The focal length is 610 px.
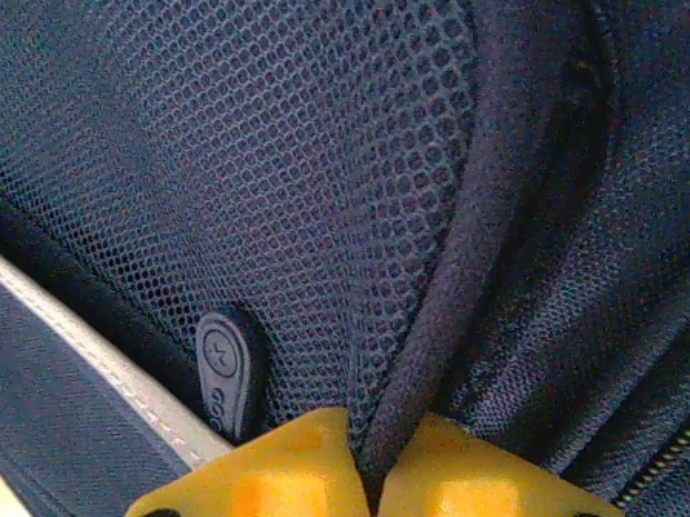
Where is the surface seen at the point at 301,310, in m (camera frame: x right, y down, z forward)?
(-0.007, 0.008, 0.097)

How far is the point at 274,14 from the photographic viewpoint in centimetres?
8.3

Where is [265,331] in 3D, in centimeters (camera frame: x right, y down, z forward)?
(-1.3, 1.2, 10.3)

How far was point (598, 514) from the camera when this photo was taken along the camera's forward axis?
64 mm

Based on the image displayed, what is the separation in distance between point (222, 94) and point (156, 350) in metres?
0.054

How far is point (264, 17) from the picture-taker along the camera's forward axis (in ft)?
0.274

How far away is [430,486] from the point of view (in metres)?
0.072

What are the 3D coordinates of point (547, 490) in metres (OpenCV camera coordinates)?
(0.023, 0.026, 0.069)

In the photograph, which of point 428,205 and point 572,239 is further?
point 572,239

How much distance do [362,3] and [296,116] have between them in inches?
0.78

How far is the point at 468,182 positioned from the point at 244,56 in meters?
0.040

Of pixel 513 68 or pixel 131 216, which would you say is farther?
pixel 131 216

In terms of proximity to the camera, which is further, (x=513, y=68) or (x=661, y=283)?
(x=661, y=283)

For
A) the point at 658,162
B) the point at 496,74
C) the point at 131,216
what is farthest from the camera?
the point at 131,216

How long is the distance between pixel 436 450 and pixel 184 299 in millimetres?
56

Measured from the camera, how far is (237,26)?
0.283 ft

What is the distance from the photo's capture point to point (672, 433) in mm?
101

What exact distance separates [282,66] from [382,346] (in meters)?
0.041

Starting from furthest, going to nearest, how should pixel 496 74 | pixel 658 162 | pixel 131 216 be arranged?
pixel 131 216
pixel 658 162
pixel 496 74

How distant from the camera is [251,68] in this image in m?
0.088

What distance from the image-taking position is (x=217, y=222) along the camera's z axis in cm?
10.0

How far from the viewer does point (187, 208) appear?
0.340 feet

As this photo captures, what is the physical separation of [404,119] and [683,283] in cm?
5.6
